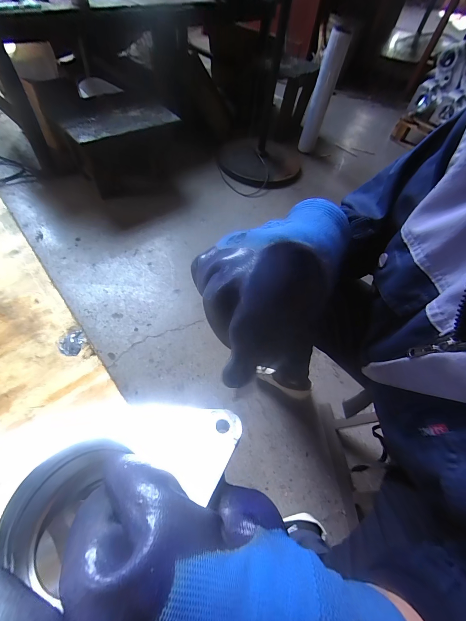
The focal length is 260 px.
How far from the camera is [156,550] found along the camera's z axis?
94 millimetres

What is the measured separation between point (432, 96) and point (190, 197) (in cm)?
153.0

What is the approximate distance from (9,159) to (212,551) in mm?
1703

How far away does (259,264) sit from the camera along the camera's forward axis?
0.16m

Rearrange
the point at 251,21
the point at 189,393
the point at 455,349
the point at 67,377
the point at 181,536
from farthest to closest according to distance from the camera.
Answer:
1. the point at 251,21
2. the point at 189,393
3. the point at 67,377
4. the point at 455,349
5. the point at 181,536

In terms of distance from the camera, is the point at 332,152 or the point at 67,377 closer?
the point at 67,377

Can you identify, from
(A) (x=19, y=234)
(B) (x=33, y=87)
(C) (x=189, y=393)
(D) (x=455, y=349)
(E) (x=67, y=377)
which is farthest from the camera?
(B) (x=33, y=87)

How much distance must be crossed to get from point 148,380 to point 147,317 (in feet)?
0.67

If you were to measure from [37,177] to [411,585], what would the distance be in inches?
62.62

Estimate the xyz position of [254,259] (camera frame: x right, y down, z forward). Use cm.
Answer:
(1.3, -3.2, 16.3)

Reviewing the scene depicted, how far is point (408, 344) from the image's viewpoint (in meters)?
0.24

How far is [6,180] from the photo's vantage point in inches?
43.68

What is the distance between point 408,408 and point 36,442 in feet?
1.06

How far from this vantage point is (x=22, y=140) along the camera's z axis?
127.1 cm

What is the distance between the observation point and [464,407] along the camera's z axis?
0.20m

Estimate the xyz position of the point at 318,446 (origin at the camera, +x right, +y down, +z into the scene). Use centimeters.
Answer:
(22.1, 35.4, 68.5)

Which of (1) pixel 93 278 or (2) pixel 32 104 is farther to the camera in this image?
(2) pixel 32 104

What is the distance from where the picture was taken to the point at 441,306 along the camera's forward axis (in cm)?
20.5

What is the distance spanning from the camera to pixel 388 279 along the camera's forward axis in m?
0.26

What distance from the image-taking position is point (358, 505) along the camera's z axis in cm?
57.8

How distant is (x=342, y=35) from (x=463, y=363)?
1500 mm

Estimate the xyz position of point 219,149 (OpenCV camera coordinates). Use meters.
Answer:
(-0.067, -0.788, 1.260)

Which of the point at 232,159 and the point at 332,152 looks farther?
the point at 332,152
